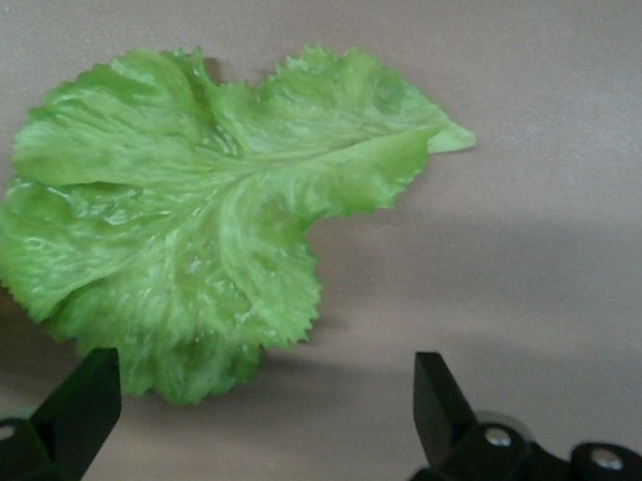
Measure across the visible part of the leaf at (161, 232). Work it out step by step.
Physical size ≈ 13.8 cm
Opposite edges: (71, 338), (320, 48)
Size in pixels = √((320 - 71)² + (338 - 48)²) = 382 px
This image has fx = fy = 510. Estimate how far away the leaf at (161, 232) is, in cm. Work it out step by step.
Depth = focal length · physical size / size in pixels = 510 · 13.8 / 382 = 18.4 cm
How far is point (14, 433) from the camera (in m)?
0.106
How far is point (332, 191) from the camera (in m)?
0.167
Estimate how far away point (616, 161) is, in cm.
19.0
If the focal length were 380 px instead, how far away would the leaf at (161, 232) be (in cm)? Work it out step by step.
Depth = focal length · physical size / size in pixels = 380 · 13.8 / 382 = 13.7 cm
